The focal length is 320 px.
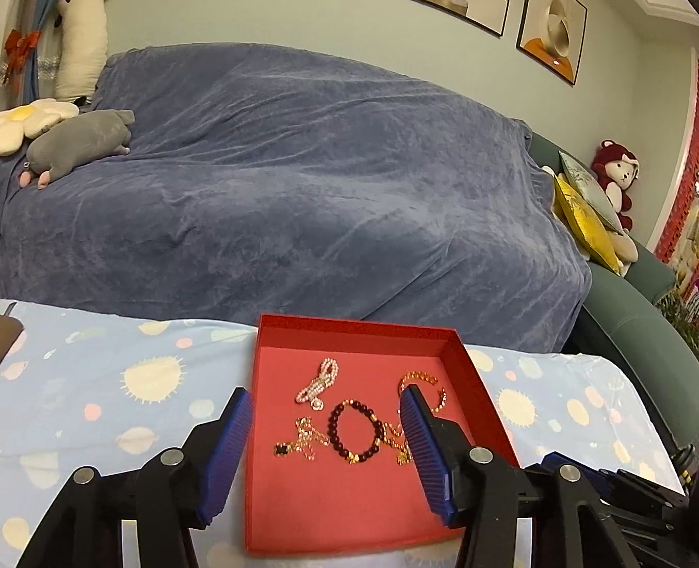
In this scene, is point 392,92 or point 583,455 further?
point 392,92

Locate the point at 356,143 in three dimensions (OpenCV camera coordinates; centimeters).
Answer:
(3.0, -50.6, 107.1)

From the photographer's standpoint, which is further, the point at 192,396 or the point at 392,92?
the point at 392,92

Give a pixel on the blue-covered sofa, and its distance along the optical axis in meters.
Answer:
(275, 175), 0.907 meters

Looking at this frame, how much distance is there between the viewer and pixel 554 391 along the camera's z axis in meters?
0.410

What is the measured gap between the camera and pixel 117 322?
31.5 centimetres

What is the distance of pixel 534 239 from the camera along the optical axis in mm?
1036

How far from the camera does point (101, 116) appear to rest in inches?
29.55

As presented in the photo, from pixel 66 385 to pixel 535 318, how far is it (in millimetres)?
1198

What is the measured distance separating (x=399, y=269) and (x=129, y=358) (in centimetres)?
67.1

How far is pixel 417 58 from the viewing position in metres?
1.229

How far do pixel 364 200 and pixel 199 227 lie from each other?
450 mm

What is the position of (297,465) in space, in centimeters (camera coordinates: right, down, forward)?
(-4.4, 15.9, 24.7)

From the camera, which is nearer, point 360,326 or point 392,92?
point 360,326

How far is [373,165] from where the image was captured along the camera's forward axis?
42.61 inches

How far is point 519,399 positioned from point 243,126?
110.5cm

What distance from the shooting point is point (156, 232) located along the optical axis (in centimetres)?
67.8

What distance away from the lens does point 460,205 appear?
1.064m
